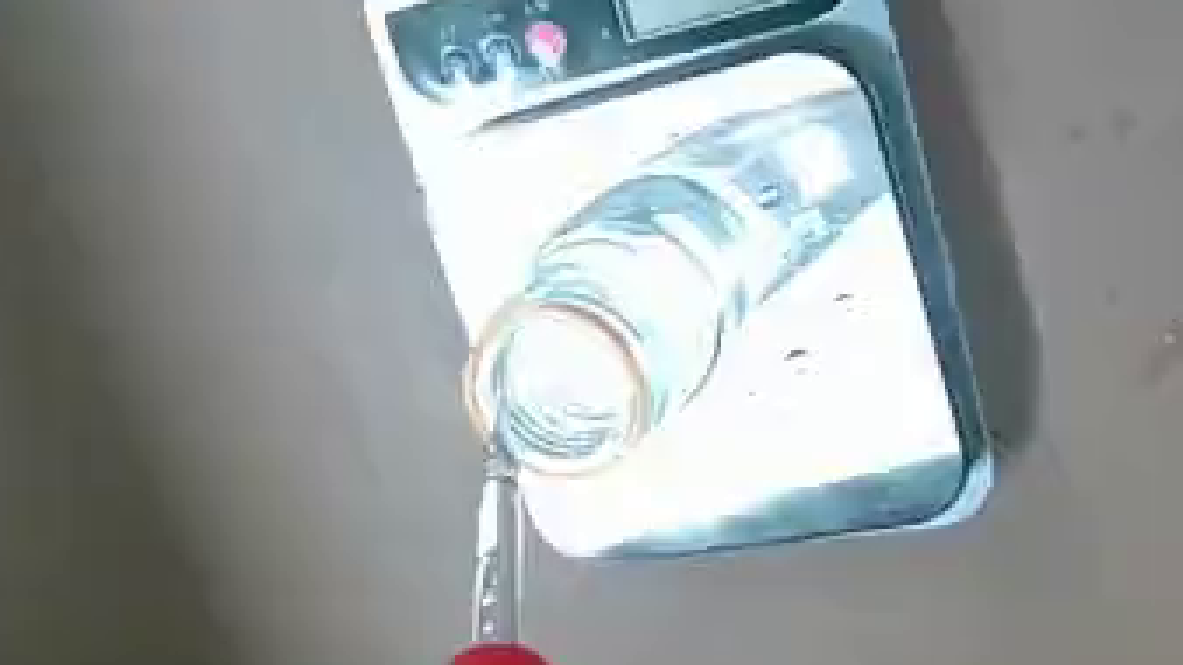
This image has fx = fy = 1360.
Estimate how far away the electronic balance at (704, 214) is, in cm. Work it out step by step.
Real span ≈ 14.1 cm
Edge pixels: (448, 282), (922, 157)
Span in pixels = √((922 - 448)² + (282 - 157)²) = 490 px
Distance from the camera = focal length × real span / span in pixels = 1360 × 14.1 / 490 = 39.1 cm
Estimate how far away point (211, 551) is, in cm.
51.8
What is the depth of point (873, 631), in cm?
44.0
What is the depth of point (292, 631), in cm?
51.8
